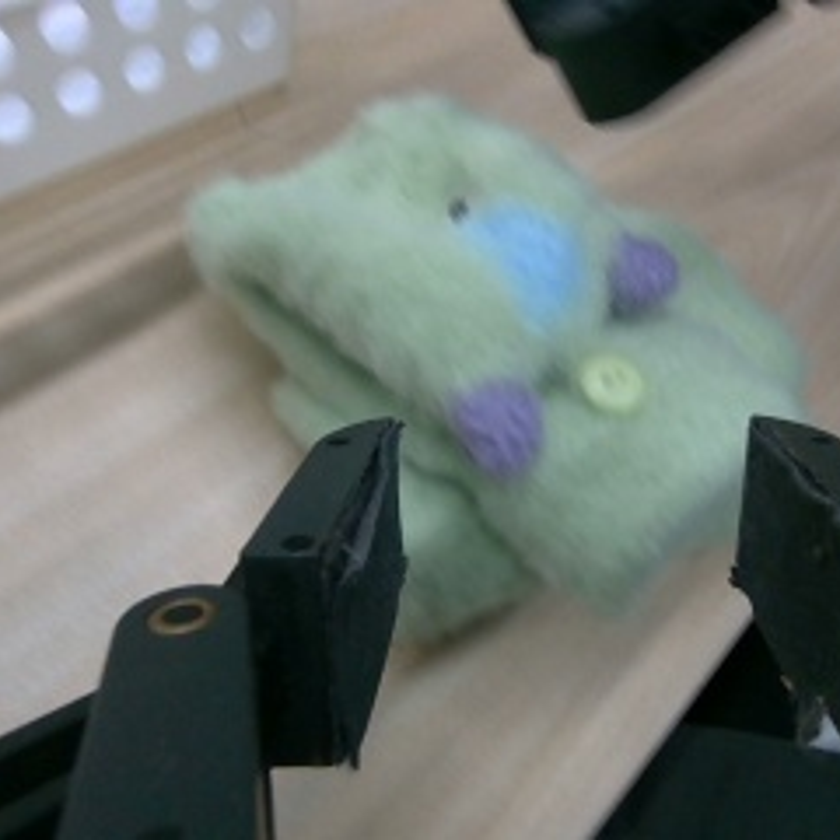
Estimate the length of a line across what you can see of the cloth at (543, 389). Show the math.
Physical size ≈ 10.1 cm
Edges: (383, 102), (649, 579)
Size in pixels = √((649 - 383)² + (579 - 102)²) = 546 px
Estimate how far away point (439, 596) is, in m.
0.13
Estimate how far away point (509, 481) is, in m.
0.12
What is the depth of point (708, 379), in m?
0.13
